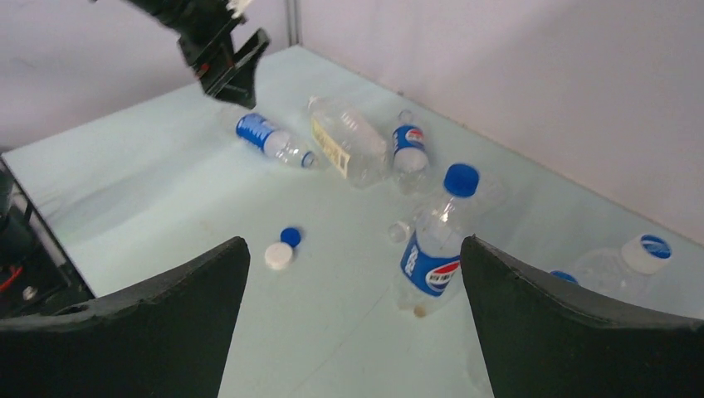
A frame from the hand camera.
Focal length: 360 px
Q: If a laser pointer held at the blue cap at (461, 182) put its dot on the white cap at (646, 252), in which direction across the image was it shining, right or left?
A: right
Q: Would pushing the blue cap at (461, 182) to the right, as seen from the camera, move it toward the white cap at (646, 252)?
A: yes
